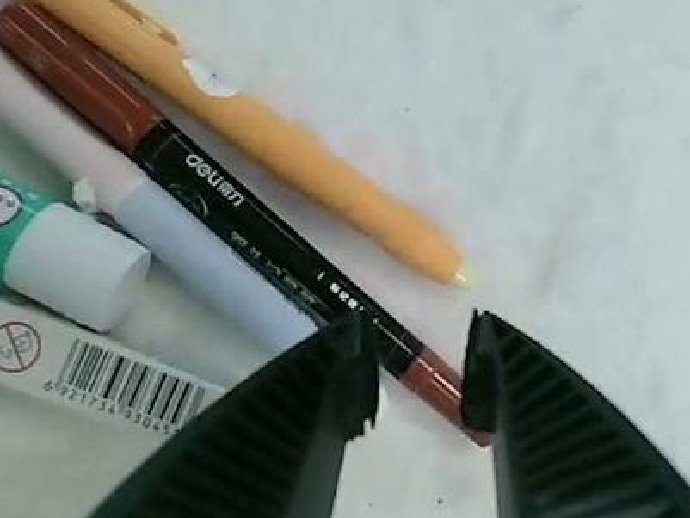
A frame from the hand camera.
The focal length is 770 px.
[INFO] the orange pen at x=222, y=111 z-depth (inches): 7.5
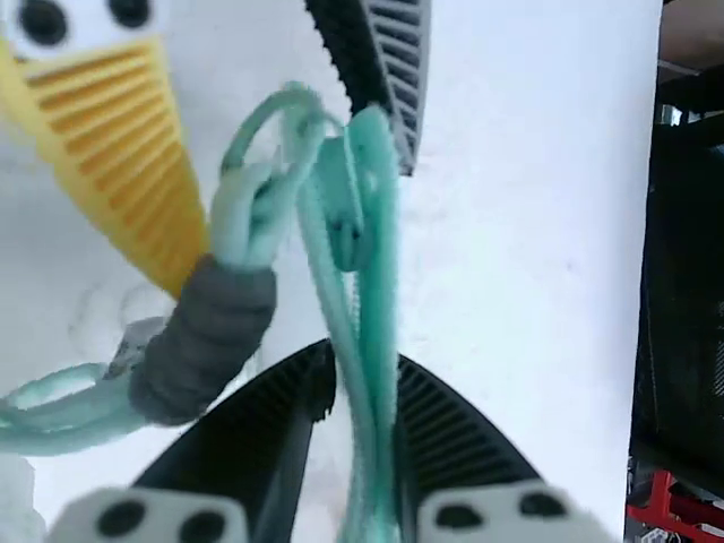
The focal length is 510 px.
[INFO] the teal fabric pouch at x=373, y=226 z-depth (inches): 4.8
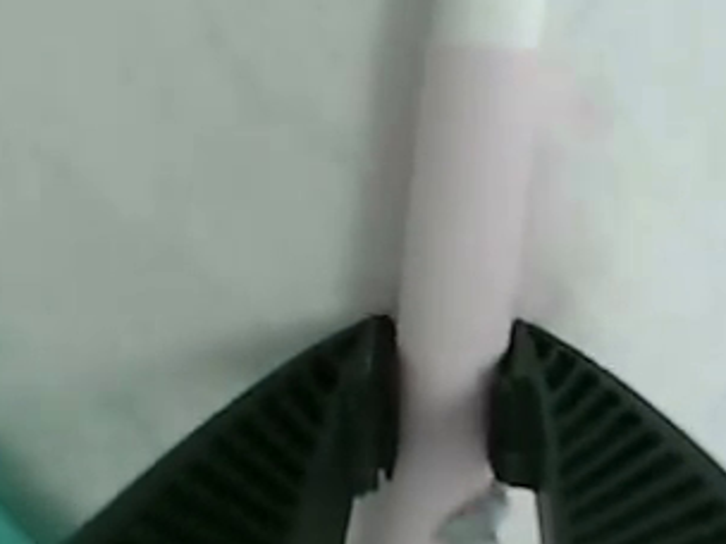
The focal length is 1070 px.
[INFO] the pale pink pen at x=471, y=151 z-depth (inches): 4.7
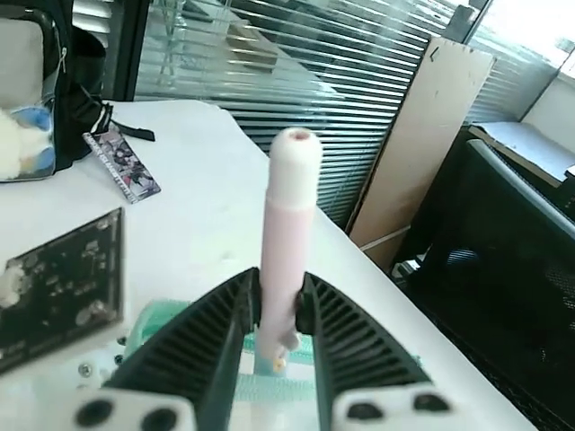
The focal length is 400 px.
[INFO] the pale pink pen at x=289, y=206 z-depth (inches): 4.6
